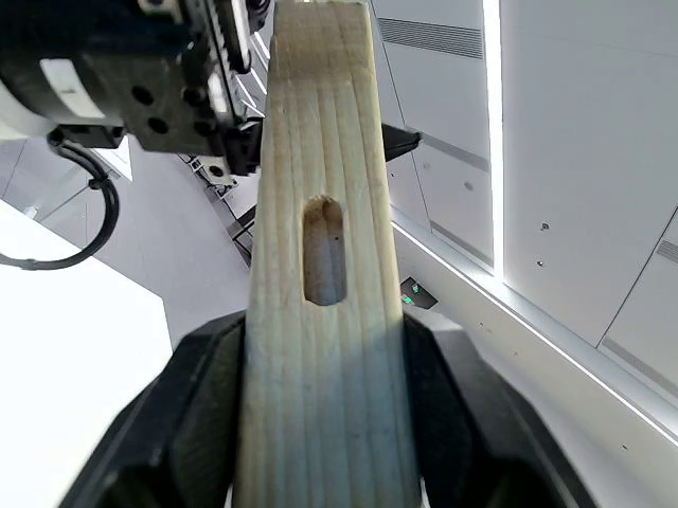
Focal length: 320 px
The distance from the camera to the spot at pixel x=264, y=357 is 8.1 cm.
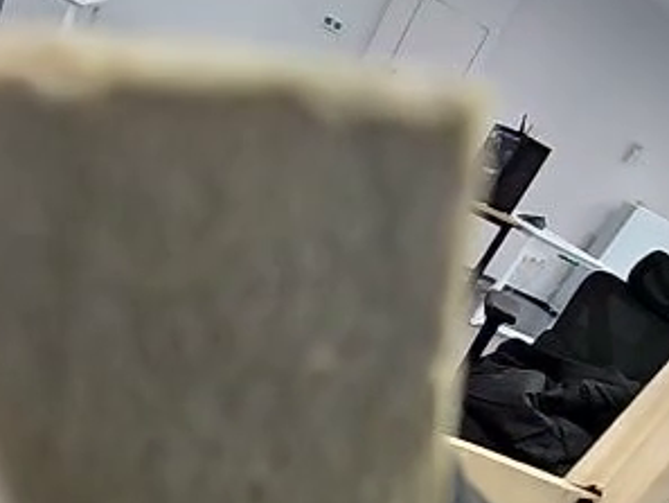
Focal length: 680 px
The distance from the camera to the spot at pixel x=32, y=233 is 4.0 cm.
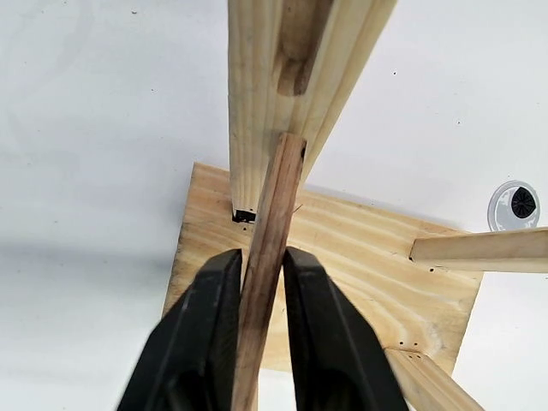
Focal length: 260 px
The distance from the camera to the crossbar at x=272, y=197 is 9.2 cm.
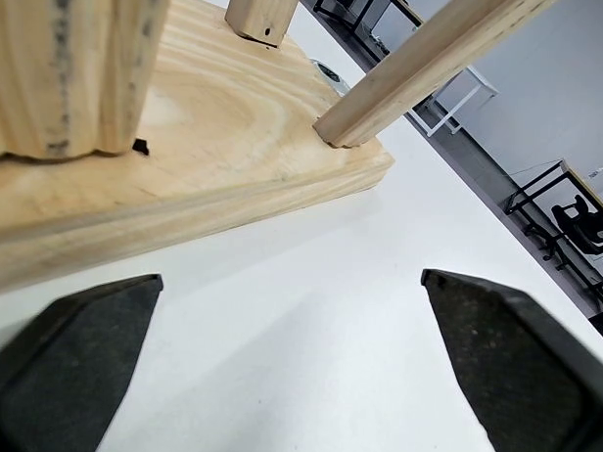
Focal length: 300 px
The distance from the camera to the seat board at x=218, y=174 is 11.8 cm.
